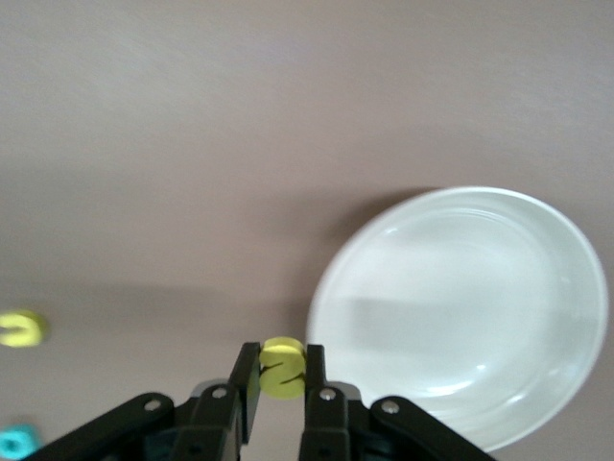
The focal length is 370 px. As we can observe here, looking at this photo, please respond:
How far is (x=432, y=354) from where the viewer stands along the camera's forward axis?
0.268 metres

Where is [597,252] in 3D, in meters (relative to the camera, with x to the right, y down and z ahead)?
(0.203, 0.014, 0.259)

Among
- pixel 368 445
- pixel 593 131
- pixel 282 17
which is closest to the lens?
pixel 368 445

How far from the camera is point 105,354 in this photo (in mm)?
266

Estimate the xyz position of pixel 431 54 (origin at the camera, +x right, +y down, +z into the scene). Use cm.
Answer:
(7.4, -10.8, 22.5)

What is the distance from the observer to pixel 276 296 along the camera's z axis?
259 millimetres

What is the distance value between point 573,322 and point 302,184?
0.688 feet

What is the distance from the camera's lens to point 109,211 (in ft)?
0.792

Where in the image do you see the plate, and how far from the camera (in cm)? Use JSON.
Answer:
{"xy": [480, 307], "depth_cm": 26.0}

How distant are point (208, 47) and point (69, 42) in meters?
0.082

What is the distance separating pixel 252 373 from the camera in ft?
0.460

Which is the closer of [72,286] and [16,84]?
[16,84]

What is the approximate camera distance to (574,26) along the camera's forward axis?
224mm

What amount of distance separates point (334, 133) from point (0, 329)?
0.881 feet

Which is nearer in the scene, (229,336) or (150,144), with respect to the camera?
(150,144)

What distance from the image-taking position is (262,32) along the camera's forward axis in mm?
219

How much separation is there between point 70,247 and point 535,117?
1.038 feet

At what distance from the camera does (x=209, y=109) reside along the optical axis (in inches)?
9.00
